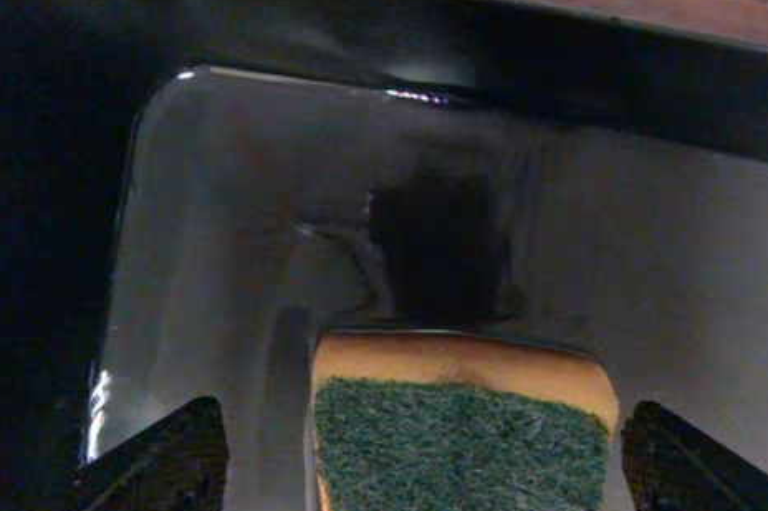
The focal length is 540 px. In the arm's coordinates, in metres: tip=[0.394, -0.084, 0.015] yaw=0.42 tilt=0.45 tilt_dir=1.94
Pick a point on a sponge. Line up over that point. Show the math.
Sponge: pixel (464, 420)
Spot straight below the gripper: (424, 428)
Error right in the image ≈ 0.008 m
Error up in the image ≈ 0.002 m
Image right, in the arm's axes = (cos(yaw), sin(yaw)) = (cos(0.42), sin(0.42)) = (0.913, 0.408)
Image up, in the arm's axes = (-sin(yaw), cos(yaw)) = (-0.408, 0.913)
Move = error right × image right + error up × image up = 0.008 × (0.913, 0.408) + 0.002 × (-0.408, 0.913) = (0.006, 0.005) m
Target = tip + move = (0.394, -0.084) + (0.006, 0.005) = (0.400, -0.079) m
Length of the move = √(0.006² + 0.005²) = 0.008 m
Lined up before the move (within 0.02 m)? 0.008 < 0.02, so yes
